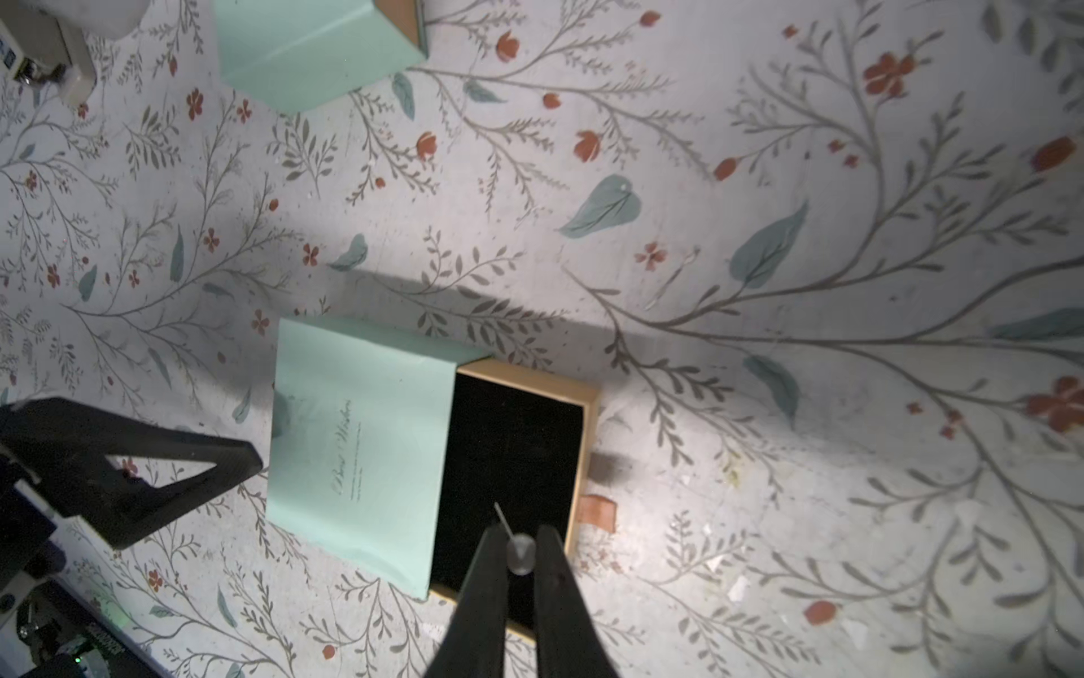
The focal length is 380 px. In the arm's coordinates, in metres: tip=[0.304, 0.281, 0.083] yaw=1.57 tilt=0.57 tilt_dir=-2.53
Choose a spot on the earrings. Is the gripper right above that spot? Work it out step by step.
Earrings: at (520, 551)
Going straight down, the gripper lands at: (568, 486)
Error right in the image: about 0.002 m
Error up in the image: about 0.006 m (measured in the arm's xy plane; from this camera angle, the point appears below the landing spot)
Image right, in the arm's axes = (cos(yaw), sin(yaw)) = (cos(1.57), sin(1.57)) = (0.001, 1.000)
Image up, in the arm's axes = (-sin(yaw), cos(yaw)) = (-1.000, 0.001)
Move = error right * image right + error up * image up = 0.002 * (0.001, 1.000) + 0.006 * (-1.000, 0.001) = (-0.006, 0.002) m
Goal = tip + move = (0.304, 0.281) + (-0.006, 0.002) = (0.298, 0.283) m
Length of the move = sqrt((-0.006)^2 + 0.002^2) = 0.006 m
Lined up (within 0.02 m)? 0.006 < 0.02, so yes
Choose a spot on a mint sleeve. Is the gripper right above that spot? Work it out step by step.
Mint sleeve: at (358, 434)
Going straight down, the gripper lands at: (568, 486)
Error right in the image: about -0.087 m
Error up in the image: about 0.011 m
Image right, in the arm's axes = (cos(yaw), sin(yaw)) = (cos(1.57), sin(1.57)) = (0.001, 1.000)
Image up, in the arm's axes = (-sin(yaw), cos(yaw)) = (-1.000, 0.001)
Move = error right * image right + error up * image up = -0.087 * (0.001, 1.000) + 0.011 * (-1.000, 0.001) = (-0.011, -0.087) m
Goal = tip + move = (0.304, 0.281) + (-0.011, -0.087) = (0.293, 0.194) m
Length of the move = sqrt((-0.011)^2 + (-0.087)^2) = 0.088 m
Lined up (within 0.02 m)? 0.088 >= 0.02, so no
